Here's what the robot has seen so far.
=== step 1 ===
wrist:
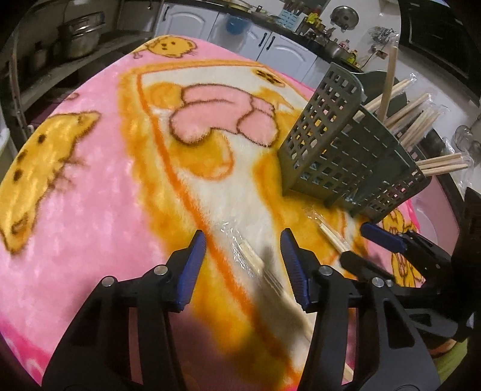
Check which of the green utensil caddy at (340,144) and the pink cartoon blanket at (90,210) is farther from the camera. green utensil caddy
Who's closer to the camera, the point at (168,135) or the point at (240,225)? point at (240,225)
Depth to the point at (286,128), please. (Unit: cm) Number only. 25.3
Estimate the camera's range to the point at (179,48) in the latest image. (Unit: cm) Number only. 32.4
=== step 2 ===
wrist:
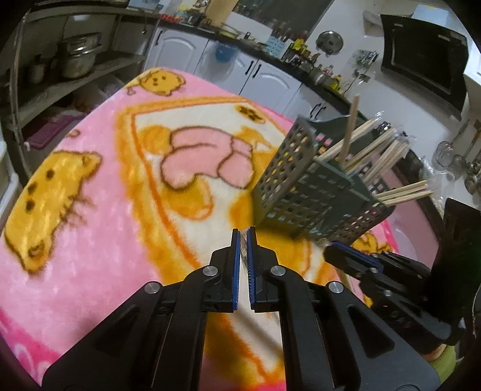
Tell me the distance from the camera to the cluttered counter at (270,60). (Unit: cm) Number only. 115.5
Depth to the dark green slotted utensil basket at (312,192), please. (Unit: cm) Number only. 17.6
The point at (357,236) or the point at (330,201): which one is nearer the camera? point at (330,201)
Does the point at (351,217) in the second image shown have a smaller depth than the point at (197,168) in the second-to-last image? No
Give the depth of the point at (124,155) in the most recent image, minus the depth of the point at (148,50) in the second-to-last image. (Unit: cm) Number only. -7.8
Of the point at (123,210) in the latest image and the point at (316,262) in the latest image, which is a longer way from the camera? point at (316,262) in the latest image
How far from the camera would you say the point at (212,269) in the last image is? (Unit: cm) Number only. 7.9
